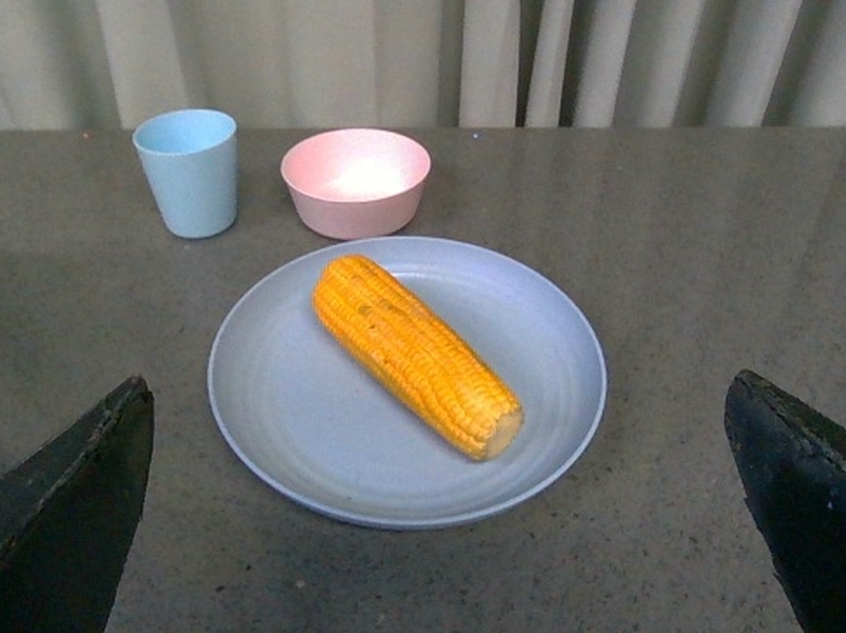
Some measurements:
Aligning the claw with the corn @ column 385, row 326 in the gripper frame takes 0.6 cm left and 16.6 cm down.
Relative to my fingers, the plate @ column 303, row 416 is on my left.
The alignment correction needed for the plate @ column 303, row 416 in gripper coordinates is 5.1 cm left and 21.0 cm down.
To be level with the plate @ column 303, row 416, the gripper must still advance 20.9 cm.
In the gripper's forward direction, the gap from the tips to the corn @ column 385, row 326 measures 23.4 cm.
